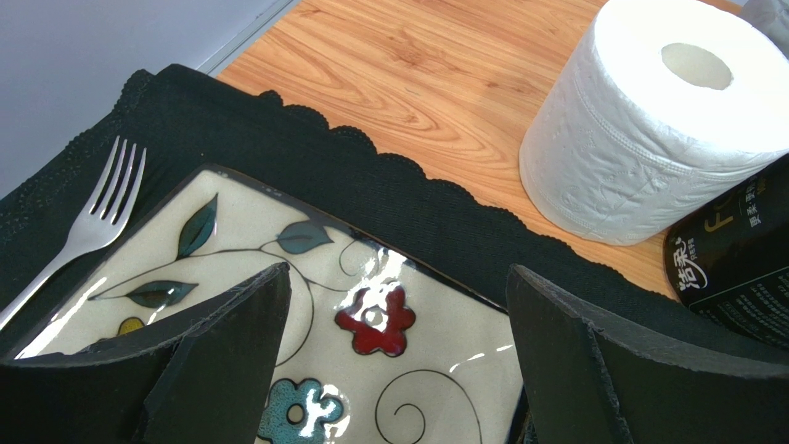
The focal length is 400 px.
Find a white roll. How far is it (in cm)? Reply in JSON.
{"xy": [661, 122], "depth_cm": 17.7}
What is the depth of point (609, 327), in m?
0.089
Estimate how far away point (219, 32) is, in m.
0.352
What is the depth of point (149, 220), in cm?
20.7
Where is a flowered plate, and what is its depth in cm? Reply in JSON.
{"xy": [398, 372], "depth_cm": 19.4}
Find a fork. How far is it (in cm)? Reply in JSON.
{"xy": [100, 224], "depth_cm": 21.8}
